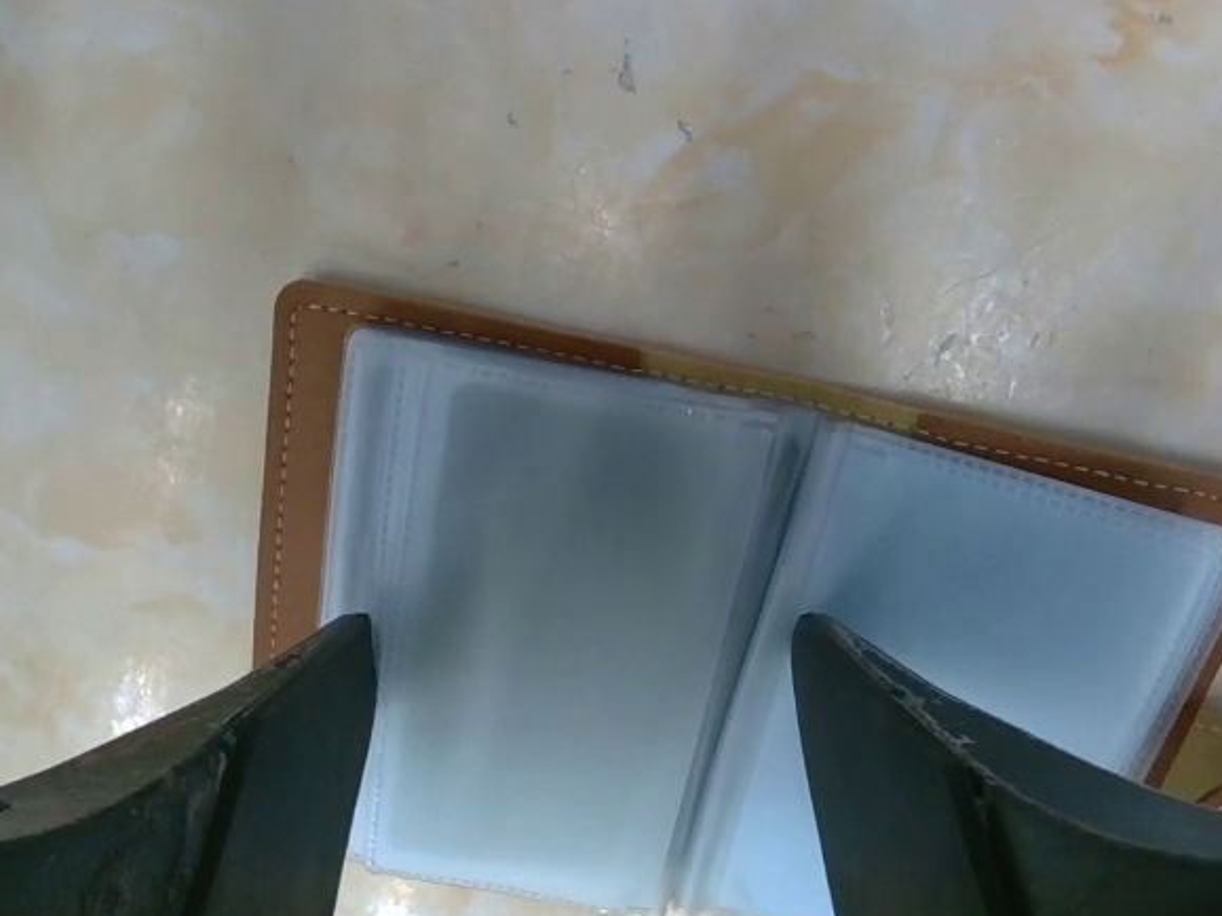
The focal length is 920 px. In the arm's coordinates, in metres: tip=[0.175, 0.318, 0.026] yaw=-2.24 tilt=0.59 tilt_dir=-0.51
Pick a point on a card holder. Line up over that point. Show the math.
Card holder: at (579, 488)
Going straight down, the gripper lands at: (584, 632)
Gap right in the image ≈ 0.000 m
Gap up in the image ≈ 0.026 m
Image right, in the arm's axes = (cos(yaw), sin(yaw)) = (cos(-2.24), sin(-2.24)) = (-0.620, -0.784)
Image up, in the arm's axes = (-sin(yaw), cos(yaw)) = (0.784, -0.620)
Move = gap right * image right + gap up * image up = 0.000 * (-0.620, -0.784) + 0.026 * (0.784, -0.620) = (0.020, -0.016) m
Target = tip + move = (0.175, 0.318) + (0.020, -0.016) = (0.195, 0.302) m
Length of the move = sqrt(0.020^2 + (-0.016)^2) = 0.026 m
Lined up before the move (within 0.02 m)? 0.026 >= 0.02, so no
